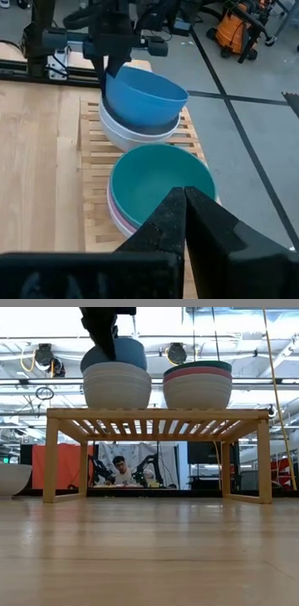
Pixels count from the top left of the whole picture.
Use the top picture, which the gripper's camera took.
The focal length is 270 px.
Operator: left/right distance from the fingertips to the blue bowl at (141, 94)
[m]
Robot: Left by 0.032 m
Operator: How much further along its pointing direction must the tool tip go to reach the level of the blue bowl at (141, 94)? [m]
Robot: 0.326 m
